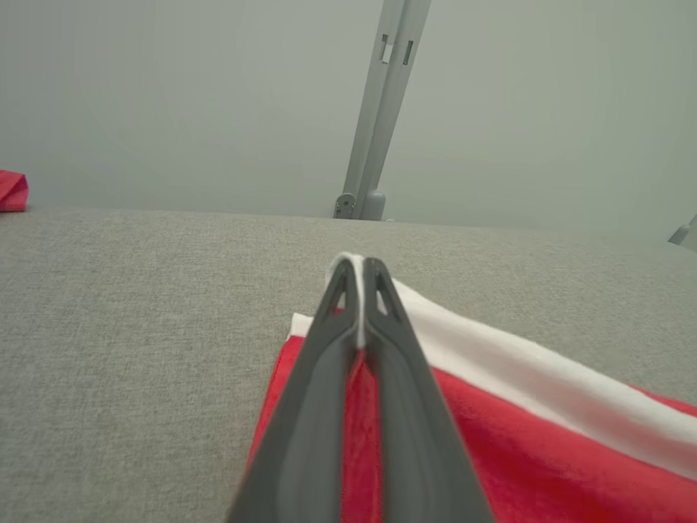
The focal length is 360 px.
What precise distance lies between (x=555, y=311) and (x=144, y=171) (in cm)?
58.3

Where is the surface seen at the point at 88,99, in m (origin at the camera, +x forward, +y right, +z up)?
(0.466, -0.357, 0.222)

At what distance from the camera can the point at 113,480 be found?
132mm

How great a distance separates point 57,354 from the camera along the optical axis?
0.166 meters

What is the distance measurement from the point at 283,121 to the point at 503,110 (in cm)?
39.8

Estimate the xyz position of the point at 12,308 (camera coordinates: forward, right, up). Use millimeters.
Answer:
(181, -177, -25)

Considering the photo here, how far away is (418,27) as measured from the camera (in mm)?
516

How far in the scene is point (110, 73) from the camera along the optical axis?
45.4cm

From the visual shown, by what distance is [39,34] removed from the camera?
16.03 inches

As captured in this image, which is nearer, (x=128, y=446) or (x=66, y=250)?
(x=128, y=446)

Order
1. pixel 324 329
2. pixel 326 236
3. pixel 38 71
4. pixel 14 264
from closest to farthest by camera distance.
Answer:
pixel 324 329, pixel 14 264, pixel 326 236, pixel 38 71

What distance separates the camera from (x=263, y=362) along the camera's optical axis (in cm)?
18.5

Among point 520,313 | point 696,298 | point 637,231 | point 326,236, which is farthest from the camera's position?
point 637,231

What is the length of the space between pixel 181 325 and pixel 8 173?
210 mm

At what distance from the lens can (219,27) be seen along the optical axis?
0.451 meters

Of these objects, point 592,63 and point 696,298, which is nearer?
point 696,298

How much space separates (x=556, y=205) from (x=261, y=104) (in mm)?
692

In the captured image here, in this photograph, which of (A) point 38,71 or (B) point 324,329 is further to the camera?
(A) point 38,71

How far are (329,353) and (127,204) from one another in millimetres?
624

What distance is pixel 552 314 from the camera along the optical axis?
0.271 meters

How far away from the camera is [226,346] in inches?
7.42

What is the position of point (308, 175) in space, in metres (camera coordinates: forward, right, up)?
(0.621, -0.070, 0.152)

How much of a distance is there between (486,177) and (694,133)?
1.747ft
